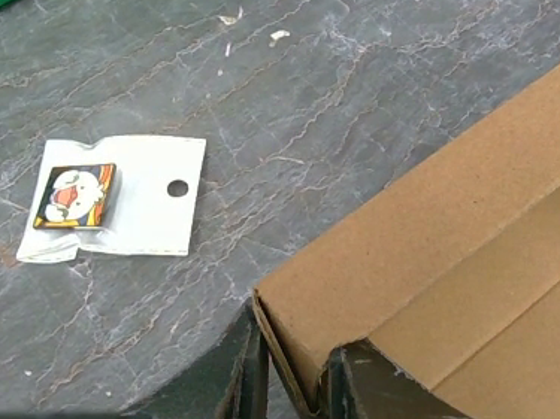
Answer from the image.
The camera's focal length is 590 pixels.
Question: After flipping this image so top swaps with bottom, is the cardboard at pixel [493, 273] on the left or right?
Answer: Right

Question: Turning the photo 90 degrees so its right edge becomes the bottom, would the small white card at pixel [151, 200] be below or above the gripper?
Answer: Above

